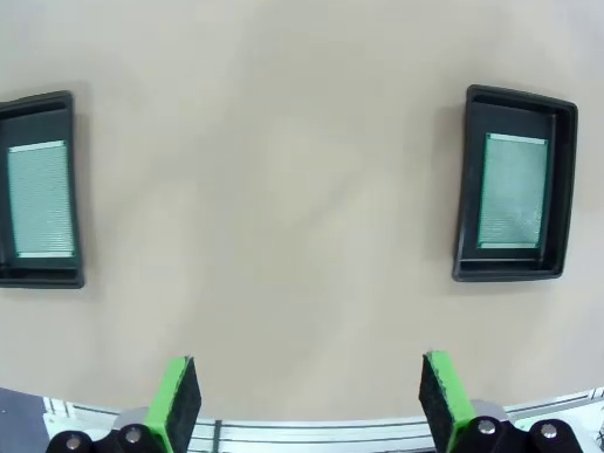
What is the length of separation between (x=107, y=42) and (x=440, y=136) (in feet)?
1.130

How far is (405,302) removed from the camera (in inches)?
16.74

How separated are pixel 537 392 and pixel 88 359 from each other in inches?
21.91

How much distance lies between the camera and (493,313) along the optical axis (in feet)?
1.424

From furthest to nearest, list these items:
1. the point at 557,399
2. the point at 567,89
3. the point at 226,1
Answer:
the point at 557,399 > the point at 567,89 > the point at 226,1

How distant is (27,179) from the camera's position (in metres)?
0.378

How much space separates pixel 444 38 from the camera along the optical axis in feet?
1.234

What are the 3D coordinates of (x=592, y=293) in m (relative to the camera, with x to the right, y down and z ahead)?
(0.367, 0.083, 0.439)

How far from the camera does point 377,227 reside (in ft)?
1.341

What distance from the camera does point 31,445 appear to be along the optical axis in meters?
1.447

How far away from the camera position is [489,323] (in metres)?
0.436

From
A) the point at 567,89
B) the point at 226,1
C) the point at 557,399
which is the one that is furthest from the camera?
the point at 557,399

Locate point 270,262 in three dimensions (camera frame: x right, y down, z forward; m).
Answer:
(-0.030, 0.035, 0.410)

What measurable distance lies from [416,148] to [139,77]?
27.7 cm

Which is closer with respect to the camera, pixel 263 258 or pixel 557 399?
pixel 263 258

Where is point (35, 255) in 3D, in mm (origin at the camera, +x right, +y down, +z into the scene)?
(-289, 31, 393)

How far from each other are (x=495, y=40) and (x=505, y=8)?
4.1 centimetres

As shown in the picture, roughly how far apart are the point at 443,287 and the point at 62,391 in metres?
0.461

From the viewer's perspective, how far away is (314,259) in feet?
1.350

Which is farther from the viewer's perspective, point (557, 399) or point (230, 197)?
point (557, 399)

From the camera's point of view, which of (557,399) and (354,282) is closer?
(354,282)

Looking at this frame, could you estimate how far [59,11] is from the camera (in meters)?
0.349

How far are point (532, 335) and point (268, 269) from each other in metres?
0.323
